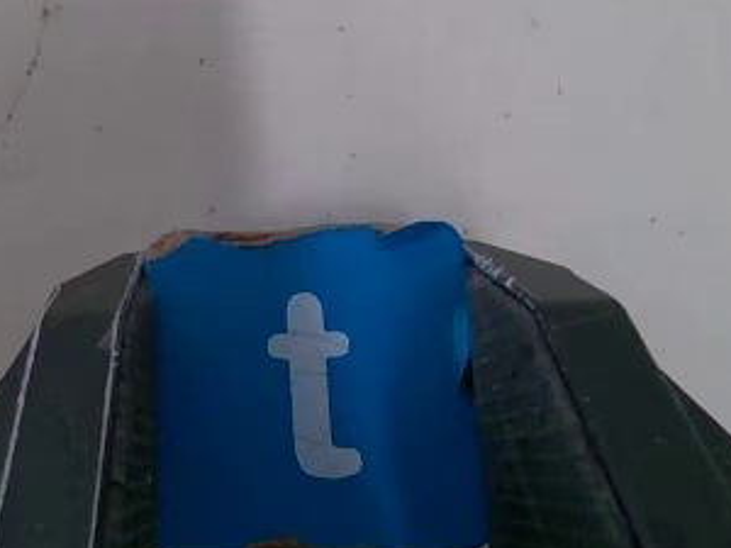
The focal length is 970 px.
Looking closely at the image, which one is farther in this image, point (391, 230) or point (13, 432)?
point (391, 230)

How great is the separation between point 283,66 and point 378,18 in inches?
0.51

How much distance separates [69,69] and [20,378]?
5.3cm

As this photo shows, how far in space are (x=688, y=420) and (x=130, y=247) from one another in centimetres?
6.3

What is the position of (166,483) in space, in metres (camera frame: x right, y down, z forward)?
(-0.018, 0.019, 0.089)

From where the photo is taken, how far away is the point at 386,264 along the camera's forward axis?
95mm

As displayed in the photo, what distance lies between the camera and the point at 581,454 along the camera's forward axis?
2.74 inches

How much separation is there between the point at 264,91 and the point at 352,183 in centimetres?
1.5

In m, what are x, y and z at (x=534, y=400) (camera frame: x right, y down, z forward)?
(0.013, 0.010, 0.078)

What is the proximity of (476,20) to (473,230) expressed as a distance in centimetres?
2.6

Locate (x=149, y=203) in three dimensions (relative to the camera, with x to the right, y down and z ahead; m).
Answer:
(-0.025, -0.008, 0.110)

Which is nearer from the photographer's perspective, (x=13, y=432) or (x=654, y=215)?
(x=13, y=432)

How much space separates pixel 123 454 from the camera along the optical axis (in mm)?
69

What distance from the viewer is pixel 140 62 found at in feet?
0.37

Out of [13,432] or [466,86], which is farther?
[466,86]

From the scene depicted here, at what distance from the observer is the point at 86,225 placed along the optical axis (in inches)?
4.26

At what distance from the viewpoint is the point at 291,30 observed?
0.377 ft

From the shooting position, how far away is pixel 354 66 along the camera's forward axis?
0.378ft

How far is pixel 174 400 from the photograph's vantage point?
0.09 m

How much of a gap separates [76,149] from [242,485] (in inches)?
1.77

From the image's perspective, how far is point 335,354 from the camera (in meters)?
0.10
